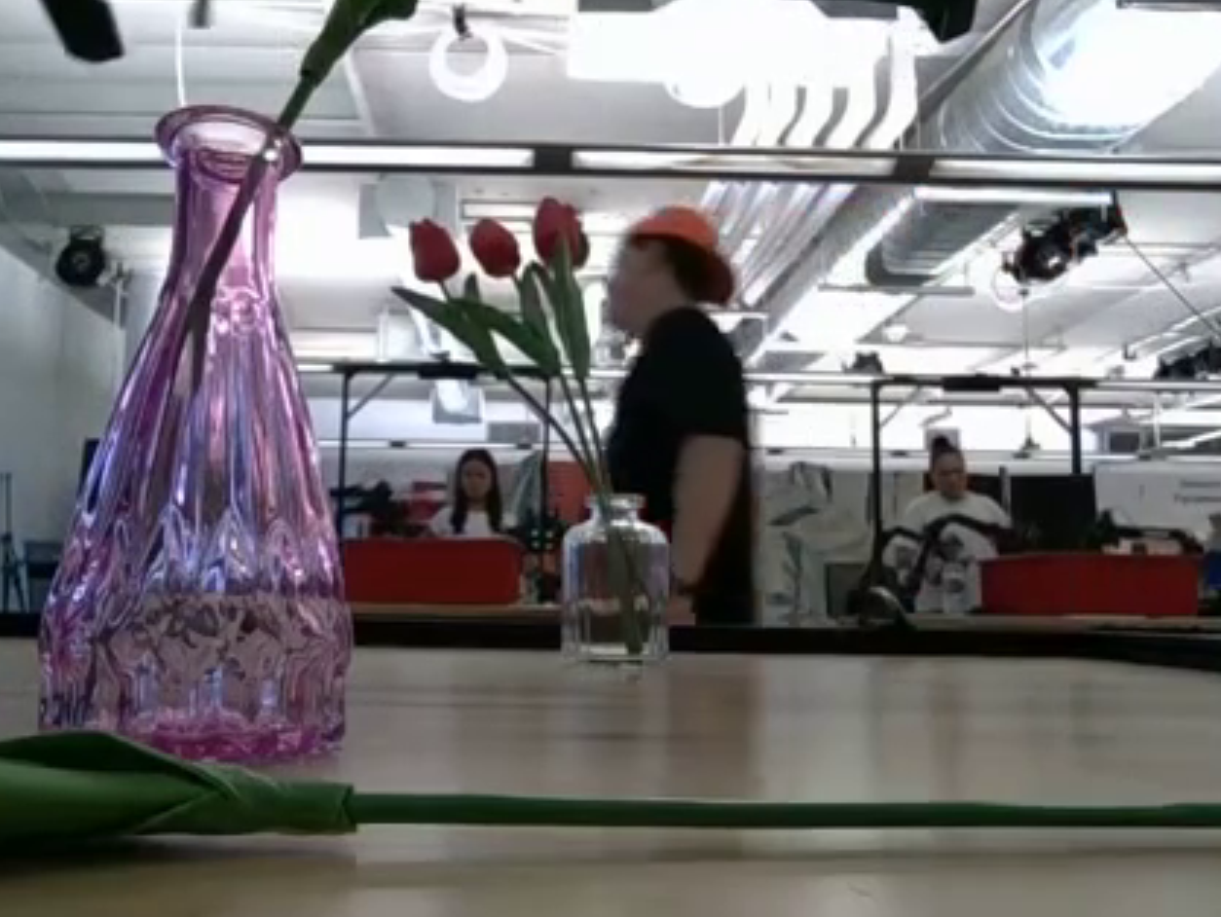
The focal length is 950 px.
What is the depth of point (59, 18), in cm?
37.1
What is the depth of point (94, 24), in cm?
37.4
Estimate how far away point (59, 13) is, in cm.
36.9
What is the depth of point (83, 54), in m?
0.383
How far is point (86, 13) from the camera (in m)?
0.369
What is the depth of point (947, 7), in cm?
47.5
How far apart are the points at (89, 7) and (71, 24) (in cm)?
1.1
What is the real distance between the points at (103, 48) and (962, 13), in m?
0.409
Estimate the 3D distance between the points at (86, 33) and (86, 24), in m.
0.004
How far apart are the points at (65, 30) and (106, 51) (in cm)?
1.6
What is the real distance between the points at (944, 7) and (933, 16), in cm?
2.8
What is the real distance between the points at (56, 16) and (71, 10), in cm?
0.9
